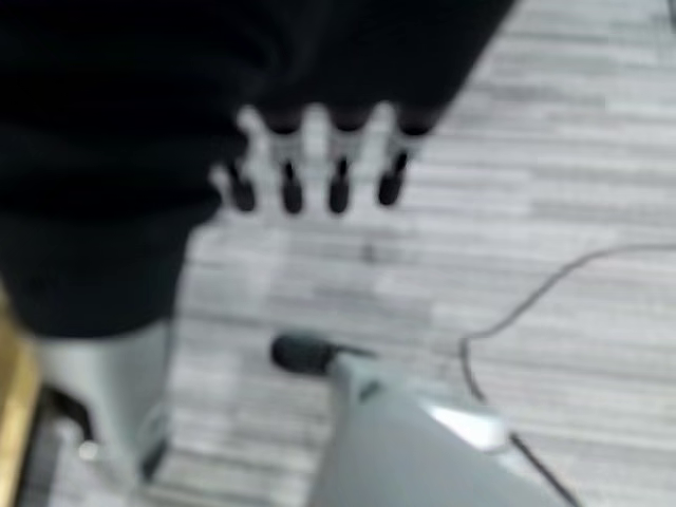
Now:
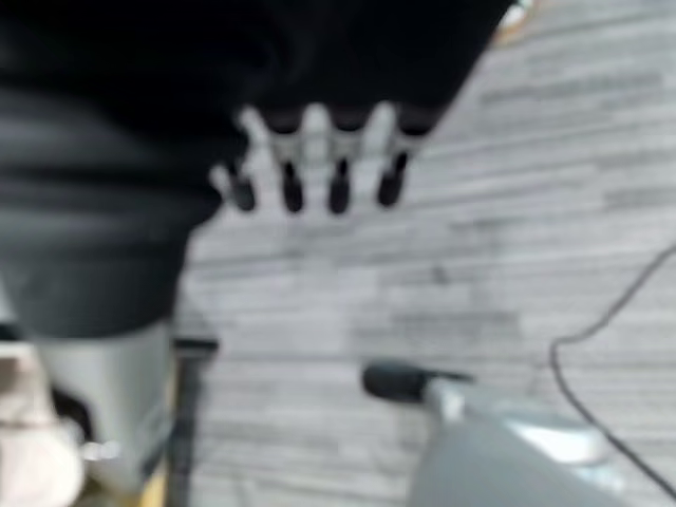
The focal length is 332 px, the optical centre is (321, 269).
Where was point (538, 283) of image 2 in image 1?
[456, 276]
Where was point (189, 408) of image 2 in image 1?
hidden
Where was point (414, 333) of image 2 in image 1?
[333, 307]
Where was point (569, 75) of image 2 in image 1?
[526, 80]
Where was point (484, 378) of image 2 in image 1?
[388, 358]
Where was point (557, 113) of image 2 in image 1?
[507, 115]
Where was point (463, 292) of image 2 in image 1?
[386, 273]
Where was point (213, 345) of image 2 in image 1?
hidden
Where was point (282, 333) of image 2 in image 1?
[196, 289]
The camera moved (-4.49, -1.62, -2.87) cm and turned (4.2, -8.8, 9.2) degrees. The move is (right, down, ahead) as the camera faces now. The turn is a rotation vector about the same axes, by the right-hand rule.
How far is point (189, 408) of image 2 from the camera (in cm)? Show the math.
Match in image 1: hidden, so can't triangulate
Depth by eye ≈ 69.3 cm
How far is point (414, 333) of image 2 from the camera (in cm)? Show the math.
Match in image 1: (333, 307)
Lens distortion: small
Corrected for the turn = (333, 307) rotated by (-4.2, 8.8, -9.2) degrees = (393, 326)
Disparity in x = 393 - 414 = -21 px
Pixels from centre = 393 - 321 = 72 px
Depth = (focal length × move right - pixels from centre × move ahead) / disparity = (332 × (-4.49) - 72 × (-2.87)) / (-21) = (-1490.68 - (-206.64)) / (-21) = -1284.04 / (-21) = 61.1 cm
